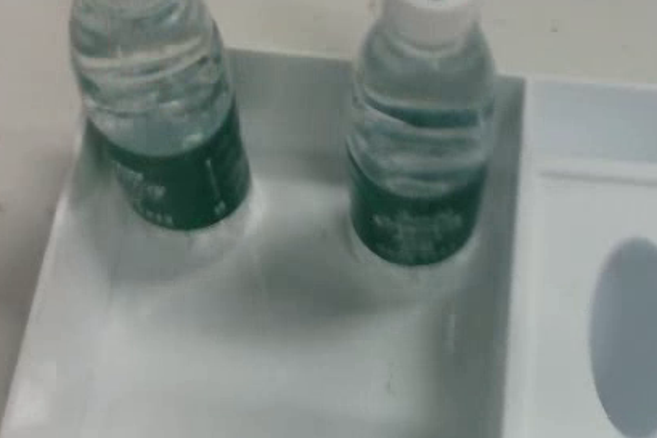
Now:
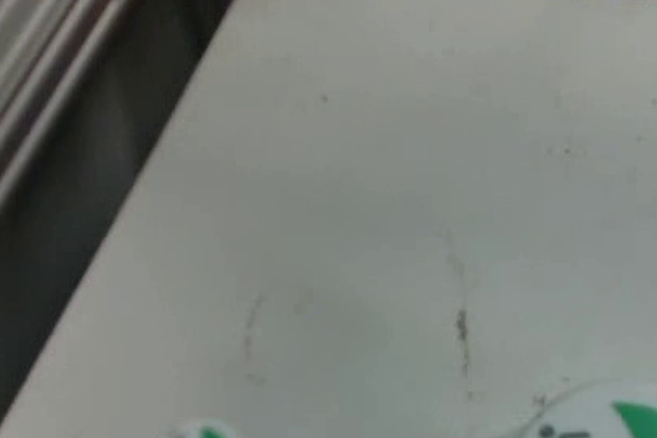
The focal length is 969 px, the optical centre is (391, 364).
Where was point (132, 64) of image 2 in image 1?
out of view
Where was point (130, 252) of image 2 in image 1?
out of view
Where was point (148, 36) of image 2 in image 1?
out of view
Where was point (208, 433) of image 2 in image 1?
out of view
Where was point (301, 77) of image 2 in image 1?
out of view
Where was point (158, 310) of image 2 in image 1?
out of view
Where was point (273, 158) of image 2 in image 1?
out of view
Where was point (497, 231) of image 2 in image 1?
out of view
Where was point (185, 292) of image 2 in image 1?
out of view
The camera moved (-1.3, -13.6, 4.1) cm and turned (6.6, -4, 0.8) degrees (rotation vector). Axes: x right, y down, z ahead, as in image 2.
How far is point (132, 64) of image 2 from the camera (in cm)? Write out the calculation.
Same point in image 1: out of view, so can't triangulate
Depth: about 71.6 cm
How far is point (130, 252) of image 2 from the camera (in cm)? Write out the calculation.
Same point in image 1: out of view, so can't triangulate
Depth: about 55.9 cm
